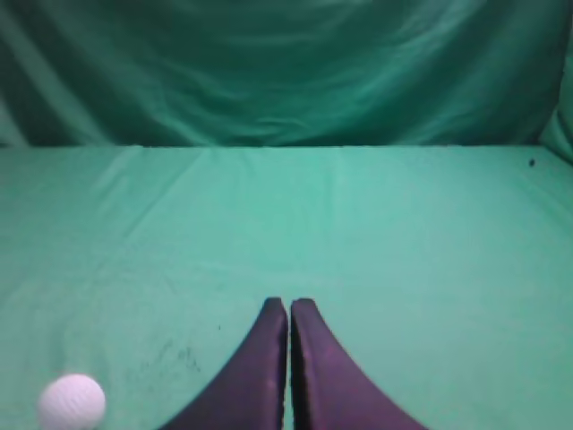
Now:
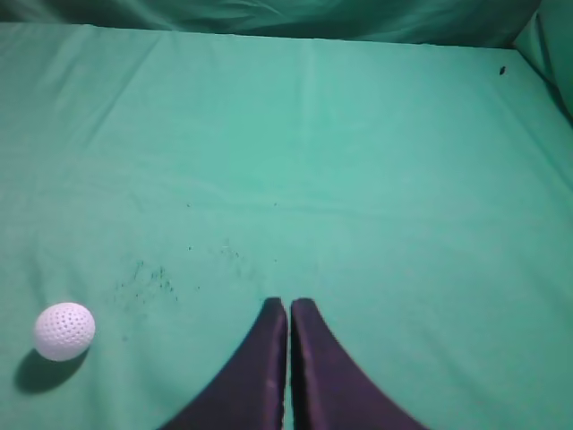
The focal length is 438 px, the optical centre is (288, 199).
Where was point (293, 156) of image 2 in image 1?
[327, 240]
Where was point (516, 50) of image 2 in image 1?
[542, 145]
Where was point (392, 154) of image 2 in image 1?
[430, 236]
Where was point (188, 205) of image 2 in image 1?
[220, 287]
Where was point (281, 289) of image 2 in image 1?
hidden
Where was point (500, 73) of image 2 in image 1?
[530, 166]
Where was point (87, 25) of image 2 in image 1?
[135, 146]
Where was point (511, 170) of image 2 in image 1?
[561, 247]
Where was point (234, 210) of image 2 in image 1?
[267, 291]
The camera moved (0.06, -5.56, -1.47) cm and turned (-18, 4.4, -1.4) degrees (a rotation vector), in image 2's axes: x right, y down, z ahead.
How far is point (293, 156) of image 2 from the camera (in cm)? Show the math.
Match in image 1: (327, 240)
Lens distortion: small
Corrected for the turn = (327, 240) rotated by (18, -4.4, 1.4) degrees = (294, 101)
Parallax in y = 101 − 156 = -55 px
Pixels from centre = 101 − 199 = -98 px
Depth = (focal length × move down − pixels from centre × move ahead) ÷ parallax = (438 × (-5.56) − (-98) × (-1.47)) ÷ (-55) = (-2435.28 − 144.06) ÷ (-55) = -2579.34 ÷ (-55) = 46.9 cm
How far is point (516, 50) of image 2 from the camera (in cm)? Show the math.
Match in image 1: (542, 145)
Lens distortion: small
Corrected for the turn = (542, 145) rotated by (18, -4.4, 1.4) degrees = (522, 7)
Parallax in y = 7 − 50 = -43 px
Pixels from centre = 7 − 199 = -192 px
Depth = (focal length × move down − pixels from centre × move ahead) ÷ parallax = (438 × (-5.56) − (-192) × (-1.47)) ÷ (-43) = (-2435.28 − 282.24) ÷ (-43) = -2717.52 ÷ (-43) = 63.2 cm
